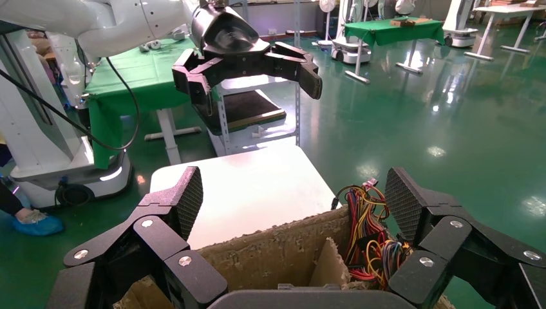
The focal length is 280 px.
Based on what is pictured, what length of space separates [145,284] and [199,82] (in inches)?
12.03

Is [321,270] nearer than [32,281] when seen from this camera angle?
Yes

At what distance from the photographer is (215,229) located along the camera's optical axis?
0.821m

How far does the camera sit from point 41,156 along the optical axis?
164.9cm

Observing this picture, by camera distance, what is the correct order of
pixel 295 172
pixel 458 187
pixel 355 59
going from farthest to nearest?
pixel 355 59, pixel 458 187, pixel 295 172

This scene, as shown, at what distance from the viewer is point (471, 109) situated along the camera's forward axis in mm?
2810

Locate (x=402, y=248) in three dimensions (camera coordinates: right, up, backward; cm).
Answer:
(16.6, -11.8, -36.2)

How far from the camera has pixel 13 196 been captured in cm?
162.4

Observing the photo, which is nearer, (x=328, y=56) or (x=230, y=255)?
(x=230, y=255)

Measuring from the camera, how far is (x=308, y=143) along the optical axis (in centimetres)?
240.9

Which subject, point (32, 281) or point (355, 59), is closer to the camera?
point (32, 281)

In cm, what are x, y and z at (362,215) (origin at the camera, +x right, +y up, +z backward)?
(14.1, -9.3, -45.3)

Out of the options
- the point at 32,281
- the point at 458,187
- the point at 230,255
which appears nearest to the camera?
the point at 230,255

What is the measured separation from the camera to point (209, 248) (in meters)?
0.411

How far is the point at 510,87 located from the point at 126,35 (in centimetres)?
410.6

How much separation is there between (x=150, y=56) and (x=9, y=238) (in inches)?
53.89

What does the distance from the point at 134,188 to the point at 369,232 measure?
194.1 centimetres

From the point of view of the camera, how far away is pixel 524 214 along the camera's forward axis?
164.6 cm

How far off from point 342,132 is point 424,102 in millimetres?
1170

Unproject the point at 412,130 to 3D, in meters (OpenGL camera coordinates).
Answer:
(1.240, 0.247, -2.524)

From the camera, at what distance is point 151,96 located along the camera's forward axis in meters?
1.323

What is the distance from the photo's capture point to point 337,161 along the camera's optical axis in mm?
2169

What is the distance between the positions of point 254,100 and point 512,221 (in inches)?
71.20
